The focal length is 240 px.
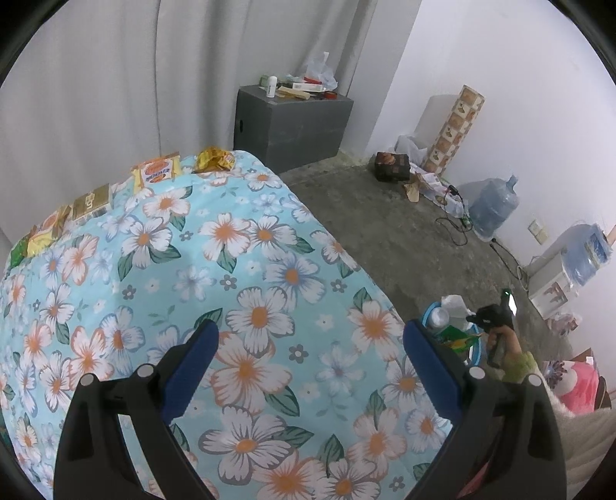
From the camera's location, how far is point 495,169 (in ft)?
3.640

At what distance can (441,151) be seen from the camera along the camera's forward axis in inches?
50.12

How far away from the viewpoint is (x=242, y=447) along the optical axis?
14.2 centimetres

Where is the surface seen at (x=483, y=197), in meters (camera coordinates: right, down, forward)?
(1.154, -0.389, 1.198)

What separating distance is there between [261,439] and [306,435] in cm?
3.8

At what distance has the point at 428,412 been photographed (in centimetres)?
17.9

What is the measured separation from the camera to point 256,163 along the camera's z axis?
0.385 m

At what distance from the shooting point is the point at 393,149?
151.9 centimetres

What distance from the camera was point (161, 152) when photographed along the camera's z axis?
0.855m

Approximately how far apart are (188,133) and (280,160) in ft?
1.553

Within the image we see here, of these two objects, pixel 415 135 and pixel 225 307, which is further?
pixel 415 135

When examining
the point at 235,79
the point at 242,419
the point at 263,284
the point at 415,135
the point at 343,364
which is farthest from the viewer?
the point at 415,135

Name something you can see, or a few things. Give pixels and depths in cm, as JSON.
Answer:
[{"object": "floral bench", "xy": [231, 249], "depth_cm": 25.9}]

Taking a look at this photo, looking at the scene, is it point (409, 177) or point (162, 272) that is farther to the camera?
point (409, 177)

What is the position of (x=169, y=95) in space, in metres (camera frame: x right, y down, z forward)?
(-0.544, -0.643, 0.662)

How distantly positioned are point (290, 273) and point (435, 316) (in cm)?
52.5

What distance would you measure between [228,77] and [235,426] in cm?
109.8

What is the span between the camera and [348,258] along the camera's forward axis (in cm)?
28.9
